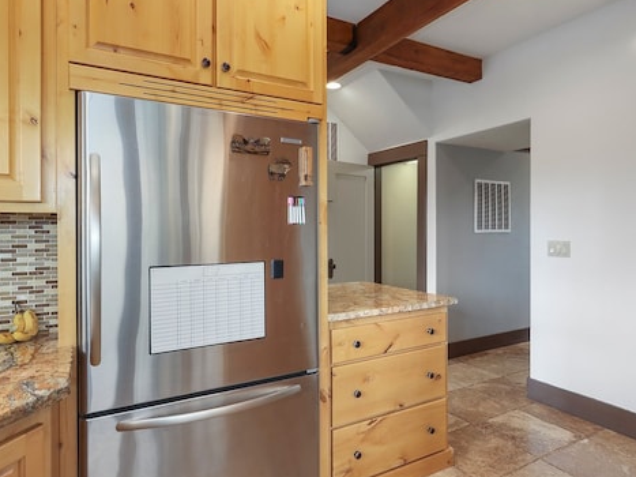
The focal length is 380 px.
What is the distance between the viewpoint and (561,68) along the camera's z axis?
2.79 meters

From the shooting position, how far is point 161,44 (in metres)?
1.39

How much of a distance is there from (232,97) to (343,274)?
2.94 m

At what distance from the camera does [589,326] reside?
2.68 m

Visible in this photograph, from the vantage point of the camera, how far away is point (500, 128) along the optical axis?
3.31 meters

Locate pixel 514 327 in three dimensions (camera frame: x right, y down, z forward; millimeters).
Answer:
(2258, 1021, 4396)

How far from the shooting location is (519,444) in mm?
2380

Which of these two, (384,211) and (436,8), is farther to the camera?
(384,211)

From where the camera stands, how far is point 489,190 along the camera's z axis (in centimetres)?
415

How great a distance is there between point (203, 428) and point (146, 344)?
40 cm

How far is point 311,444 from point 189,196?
1.18 metres

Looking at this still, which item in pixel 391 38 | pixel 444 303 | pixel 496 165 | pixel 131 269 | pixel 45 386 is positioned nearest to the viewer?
pixel 45 386

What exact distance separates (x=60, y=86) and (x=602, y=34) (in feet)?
10.5

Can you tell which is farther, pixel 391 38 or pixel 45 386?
pixel 391 38

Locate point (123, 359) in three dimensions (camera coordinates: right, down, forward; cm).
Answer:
(-67, 41, 132)

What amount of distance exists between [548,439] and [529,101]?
2439mm

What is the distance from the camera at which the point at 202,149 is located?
143cm

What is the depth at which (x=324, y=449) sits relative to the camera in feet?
5.74

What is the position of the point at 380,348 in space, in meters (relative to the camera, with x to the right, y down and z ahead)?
(0.31, 0.54, 1.90)

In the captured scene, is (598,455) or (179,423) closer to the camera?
(179,423)

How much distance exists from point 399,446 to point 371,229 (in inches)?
114

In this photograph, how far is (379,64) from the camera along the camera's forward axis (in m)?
3.34

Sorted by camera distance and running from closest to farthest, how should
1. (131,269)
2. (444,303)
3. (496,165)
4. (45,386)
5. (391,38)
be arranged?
(45,386)
(131,269)
(444,303)
(391,38)
(496,165)
